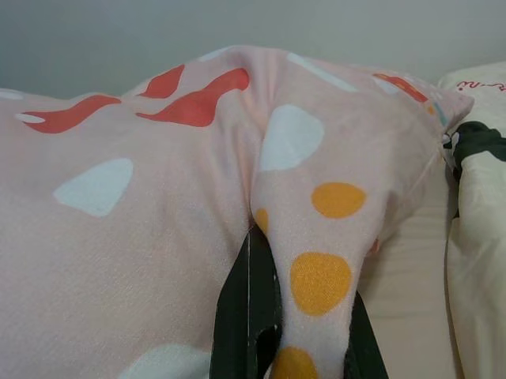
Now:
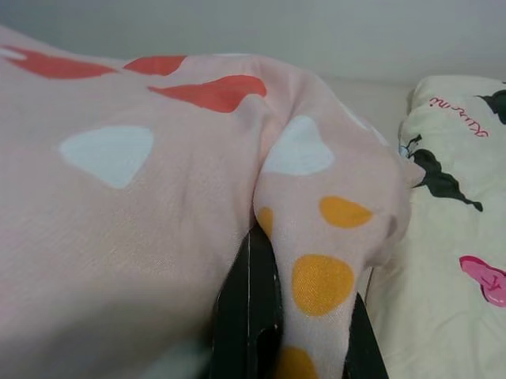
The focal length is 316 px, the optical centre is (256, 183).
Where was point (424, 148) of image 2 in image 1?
[467, 120]
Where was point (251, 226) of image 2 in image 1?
moved
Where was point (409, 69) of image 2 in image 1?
[424, 75]
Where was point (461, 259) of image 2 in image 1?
out of view
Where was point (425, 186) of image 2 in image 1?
[486, 153]
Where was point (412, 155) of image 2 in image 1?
[455, 132]
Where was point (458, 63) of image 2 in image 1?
[477, 58]
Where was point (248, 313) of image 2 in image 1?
on the gripper
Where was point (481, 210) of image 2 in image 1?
out of view
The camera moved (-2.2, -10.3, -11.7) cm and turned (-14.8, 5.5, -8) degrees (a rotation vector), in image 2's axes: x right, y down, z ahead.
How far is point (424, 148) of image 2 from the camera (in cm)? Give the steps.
Match in image 1: (467, 120)
Lens distortion: small
Corrected for the turn = (467, 120) rotated by (14.8, -5.5, 8) degrees = (452, 65)
Parallax in y = 65 − 148 = -83 px
Pixels from centre = 65 − 183 = -118 px
Depth = (focal length × move down − pixels from centre × move ahead) / parallax = (316 × (-10.3) − (-118) × (-11.7)) / (-83) = (-3254.8 − 1380.6) / (-83) = -4635.4 / (-83) = 55.8 cm
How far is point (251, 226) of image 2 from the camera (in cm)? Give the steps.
Match in image 1: it moved, so can't triangulate
Estimated depth ≈ 9.3 cm
